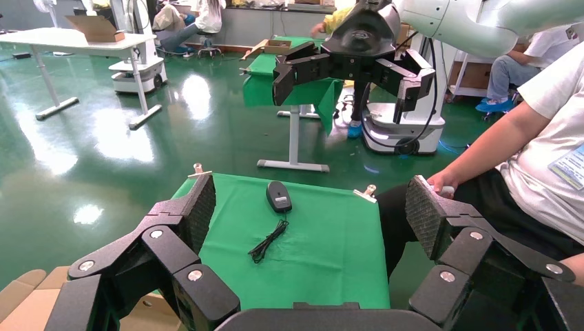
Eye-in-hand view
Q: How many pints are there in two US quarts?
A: Four pints
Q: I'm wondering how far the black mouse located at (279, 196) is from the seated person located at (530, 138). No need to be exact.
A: 0.6 meters
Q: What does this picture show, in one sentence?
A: A robot gripper's view of a workshop with a shiny green floor, where a black computer mouse with a bundled cable lies on a green cloth and people sit nearby.
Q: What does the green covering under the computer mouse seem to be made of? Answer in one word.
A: Fabric
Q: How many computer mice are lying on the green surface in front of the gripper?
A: Just one
